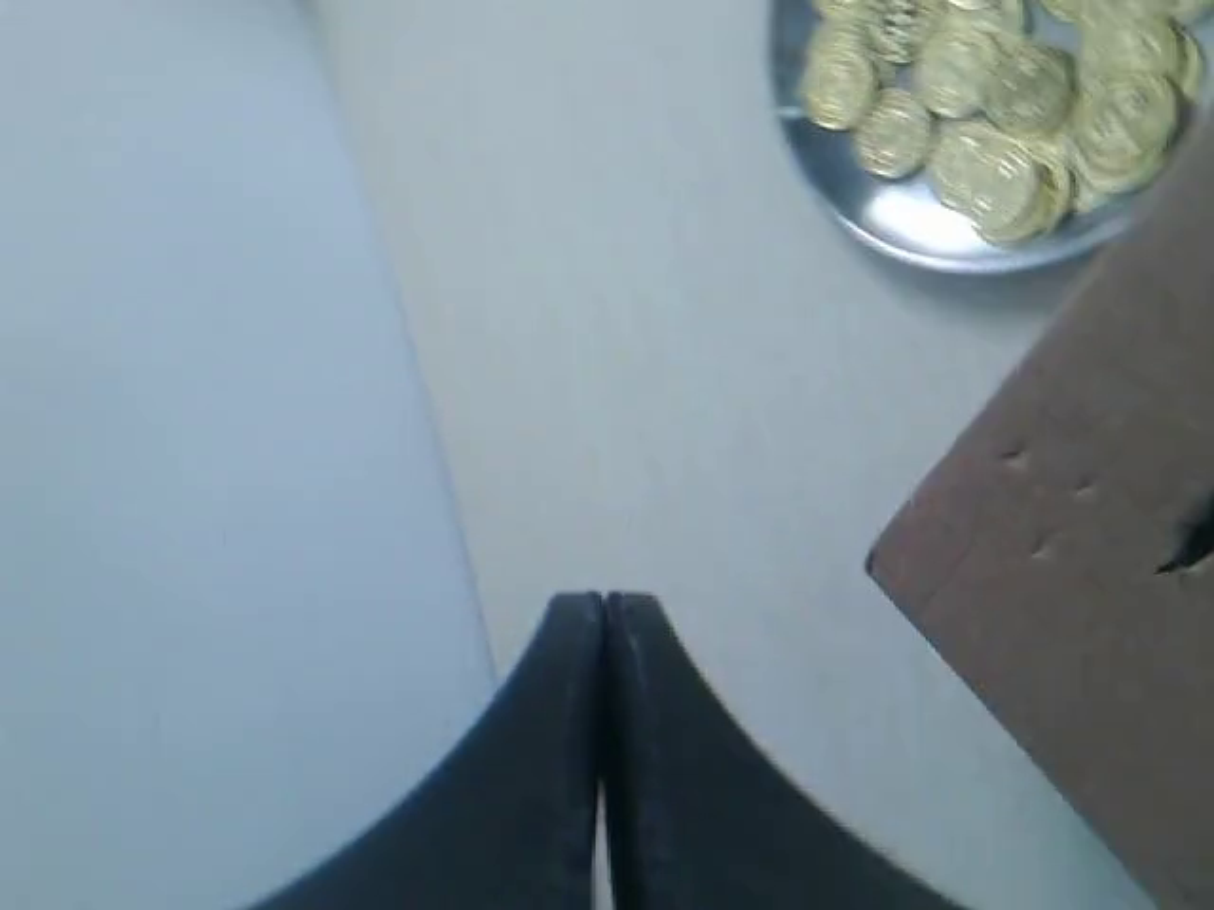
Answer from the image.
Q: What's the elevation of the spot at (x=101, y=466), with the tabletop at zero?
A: It's 8.6 in up.
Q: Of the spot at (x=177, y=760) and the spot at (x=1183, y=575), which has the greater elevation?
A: The spot at (x=177, y=760) is higher.
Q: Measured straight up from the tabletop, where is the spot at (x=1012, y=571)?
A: Its height is 4.0 in.
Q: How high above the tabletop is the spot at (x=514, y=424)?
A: It's 0.0 in up.
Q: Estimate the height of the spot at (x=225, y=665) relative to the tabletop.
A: It's 7.0 in up.
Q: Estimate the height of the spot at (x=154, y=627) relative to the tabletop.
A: It's 8.3 in up.
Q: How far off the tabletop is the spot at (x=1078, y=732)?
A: It's 4.1 in up.
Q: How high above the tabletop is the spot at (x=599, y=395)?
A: Its height is 0.0 in.
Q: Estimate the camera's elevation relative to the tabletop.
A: The camera is at 14.7 in.
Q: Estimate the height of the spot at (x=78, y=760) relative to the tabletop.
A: It's 10.2 in up.
